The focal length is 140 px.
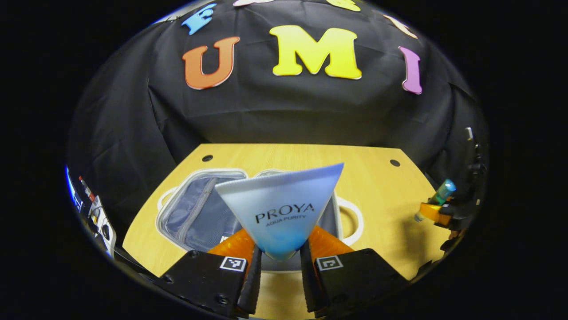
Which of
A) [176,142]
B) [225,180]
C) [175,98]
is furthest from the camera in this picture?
[176,142]

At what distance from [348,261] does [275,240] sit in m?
0.053

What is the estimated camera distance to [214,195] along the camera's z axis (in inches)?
12.33

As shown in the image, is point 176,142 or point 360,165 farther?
point 176,142

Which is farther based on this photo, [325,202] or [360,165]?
[360,165]

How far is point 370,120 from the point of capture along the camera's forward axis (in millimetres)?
486

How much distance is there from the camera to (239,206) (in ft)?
0.229

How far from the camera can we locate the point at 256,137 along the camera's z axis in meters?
0.594

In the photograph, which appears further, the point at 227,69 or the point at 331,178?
the point at 227,69

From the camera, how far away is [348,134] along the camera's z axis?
544mm

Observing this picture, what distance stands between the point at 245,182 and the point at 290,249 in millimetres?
78

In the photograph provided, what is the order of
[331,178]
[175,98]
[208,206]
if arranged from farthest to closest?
[175,98]
[208,206]
[331,178]

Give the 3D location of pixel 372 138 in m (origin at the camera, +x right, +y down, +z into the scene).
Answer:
(0.401, -0.118, 0.538)

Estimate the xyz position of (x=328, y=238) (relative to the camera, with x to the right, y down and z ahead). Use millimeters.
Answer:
(39, 75, 102)

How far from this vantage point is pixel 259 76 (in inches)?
16.90

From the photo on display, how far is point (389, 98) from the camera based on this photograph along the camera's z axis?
1.319 feet

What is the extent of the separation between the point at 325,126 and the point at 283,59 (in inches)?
13.60

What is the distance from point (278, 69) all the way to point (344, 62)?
9.80 inches

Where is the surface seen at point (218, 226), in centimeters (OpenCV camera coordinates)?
(-13.3, 14.9, 23.8)

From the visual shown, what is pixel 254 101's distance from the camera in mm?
493

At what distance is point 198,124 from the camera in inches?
21.72

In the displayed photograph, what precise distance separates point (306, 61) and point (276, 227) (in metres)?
0.546

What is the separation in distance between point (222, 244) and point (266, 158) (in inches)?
17.60
